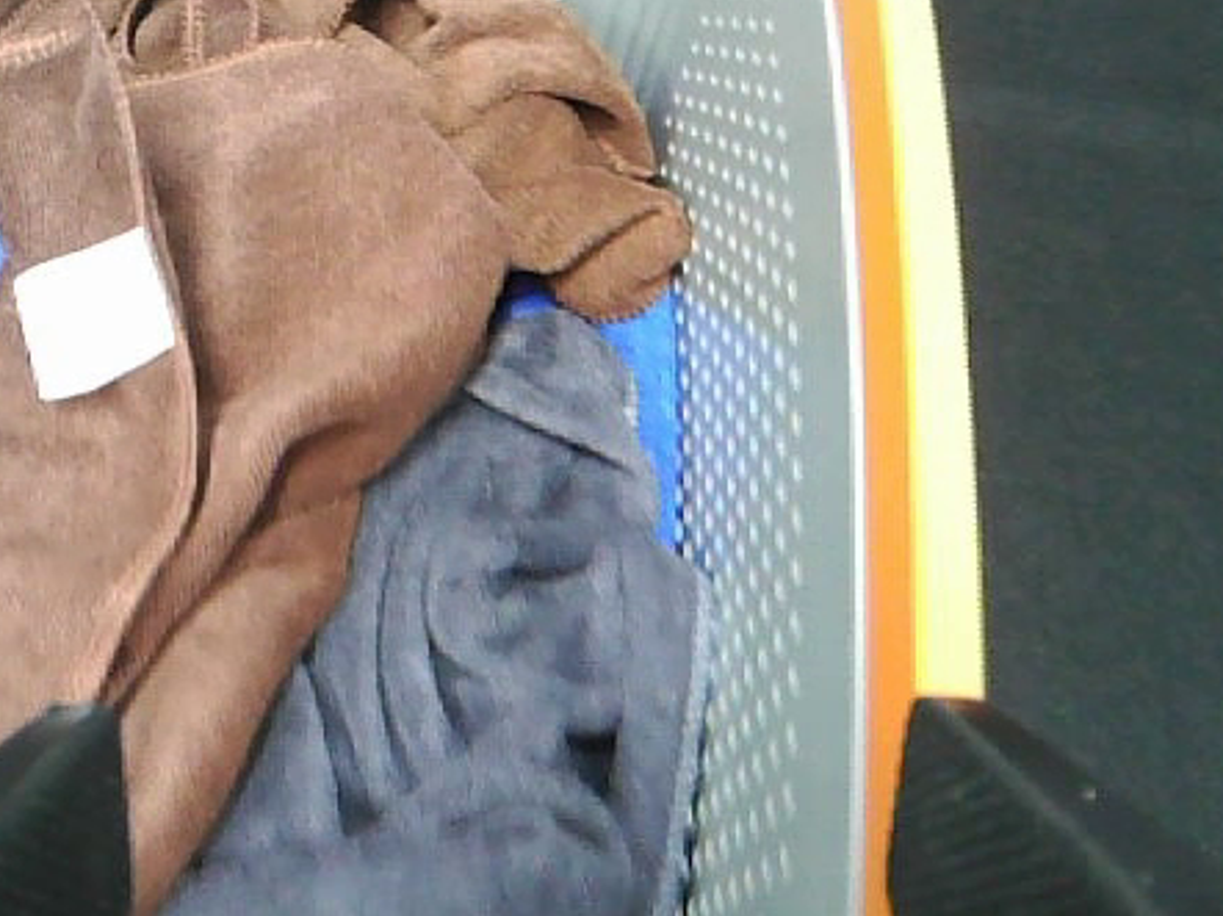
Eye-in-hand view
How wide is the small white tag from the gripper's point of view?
0.031 meters
